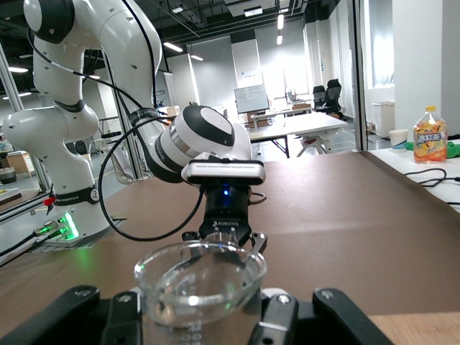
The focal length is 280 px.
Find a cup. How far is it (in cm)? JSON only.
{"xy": [189, 315], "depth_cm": 10.3}
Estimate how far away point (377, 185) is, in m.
0.856
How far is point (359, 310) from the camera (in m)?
0.103
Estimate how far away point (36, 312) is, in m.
0.527
